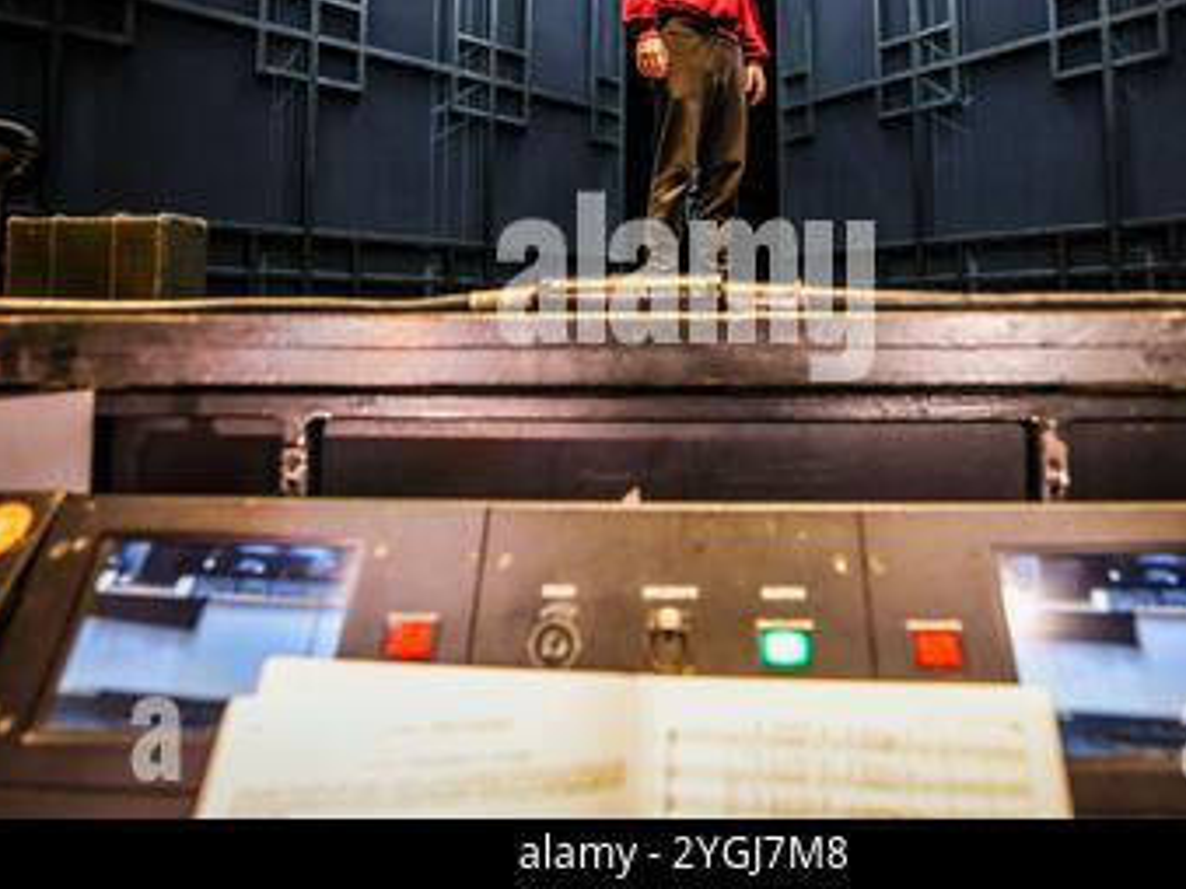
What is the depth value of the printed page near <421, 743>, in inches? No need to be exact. Close to 20 inches.
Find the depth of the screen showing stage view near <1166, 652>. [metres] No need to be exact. Its depth is about 0.55 metres.
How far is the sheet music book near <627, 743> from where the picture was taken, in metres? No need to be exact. I'd say 0.52 metres.
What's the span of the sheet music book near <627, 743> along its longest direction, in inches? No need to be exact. Roughly 15 inches at its longest.
